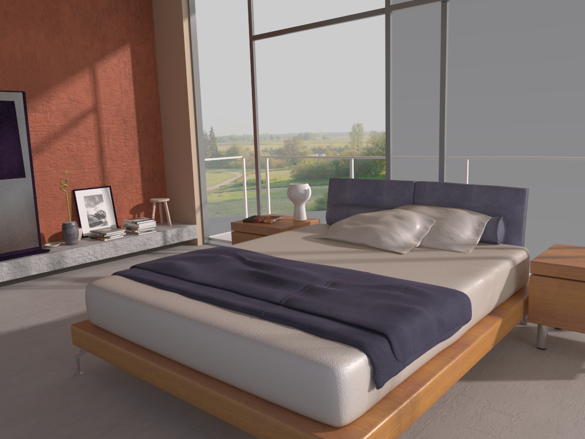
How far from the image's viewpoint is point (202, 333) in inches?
86.9

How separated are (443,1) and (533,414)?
125 inches

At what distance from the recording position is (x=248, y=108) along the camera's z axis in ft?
75.0

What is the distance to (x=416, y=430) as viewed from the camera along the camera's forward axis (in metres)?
2.33

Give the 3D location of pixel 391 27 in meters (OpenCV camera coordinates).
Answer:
(0.86, -1.67, 4.40)

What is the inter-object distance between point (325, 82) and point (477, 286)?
71.0 ft

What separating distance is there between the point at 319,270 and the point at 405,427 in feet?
3.52

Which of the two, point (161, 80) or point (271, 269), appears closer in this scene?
point (271, 269)

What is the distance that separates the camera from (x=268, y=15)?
2235 centimetres

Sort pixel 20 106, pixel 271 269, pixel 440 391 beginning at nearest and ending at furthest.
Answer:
1. pixel 440 391
2. pixel 271 269
3. pixel 20 106

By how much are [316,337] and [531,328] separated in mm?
2120

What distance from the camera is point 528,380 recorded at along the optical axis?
2.75 meters

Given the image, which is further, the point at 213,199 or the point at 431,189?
the point at 213,199

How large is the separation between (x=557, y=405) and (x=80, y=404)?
2.43m

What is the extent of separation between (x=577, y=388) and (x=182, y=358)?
80.2 inches

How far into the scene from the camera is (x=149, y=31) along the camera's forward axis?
20.7 ft

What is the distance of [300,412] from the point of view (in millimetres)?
1903

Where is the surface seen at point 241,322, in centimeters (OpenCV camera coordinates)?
(-22, 45, 219)

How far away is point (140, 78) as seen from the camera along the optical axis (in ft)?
20.6

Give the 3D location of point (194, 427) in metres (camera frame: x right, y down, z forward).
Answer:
(-0.47, 0.99, 2.42)

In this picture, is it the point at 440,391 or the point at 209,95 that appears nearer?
the point at 440,391

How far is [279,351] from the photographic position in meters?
1.93

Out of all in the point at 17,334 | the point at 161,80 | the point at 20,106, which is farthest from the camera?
the point at 161,80
